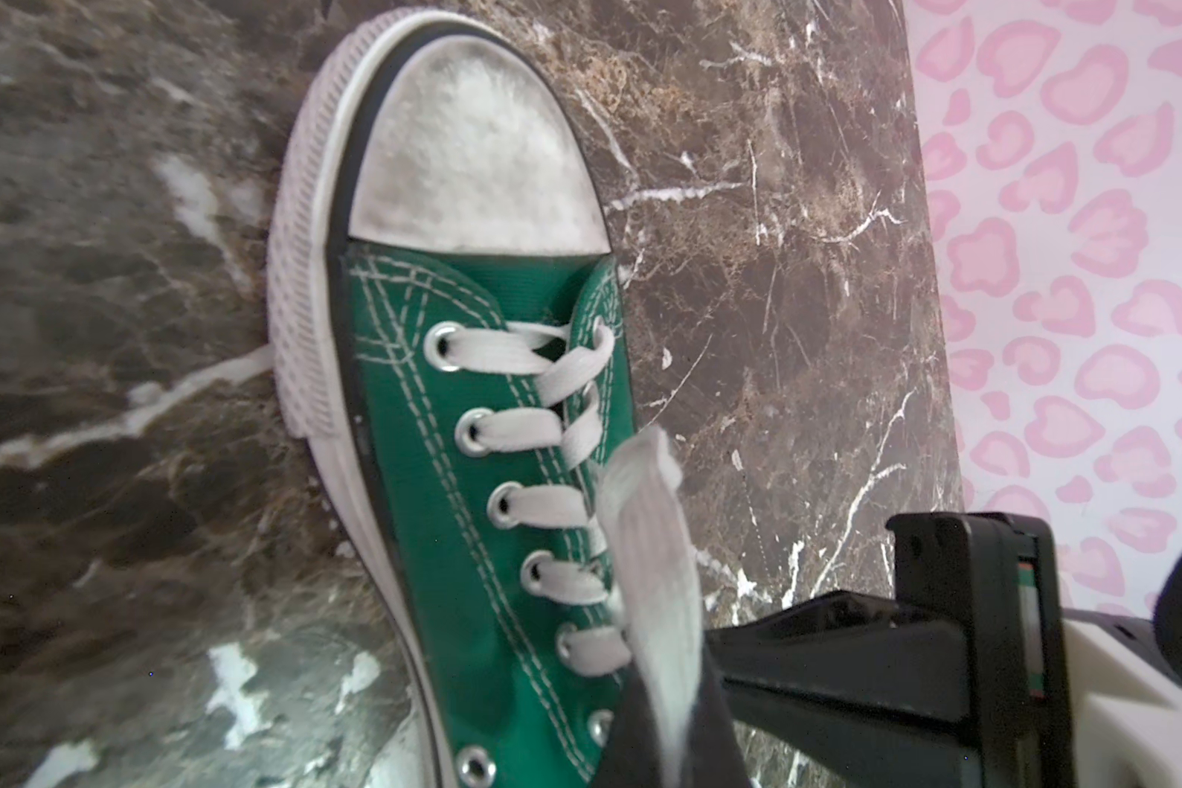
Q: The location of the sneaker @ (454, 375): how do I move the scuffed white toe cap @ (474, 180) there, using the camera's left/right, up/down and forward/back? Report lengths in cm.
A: 0.2 centimeters left; 3.9 centimeters down; 0.5 centimeters back
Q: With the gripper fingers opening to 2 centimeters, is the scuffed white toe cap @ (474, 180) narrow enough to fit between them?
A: No
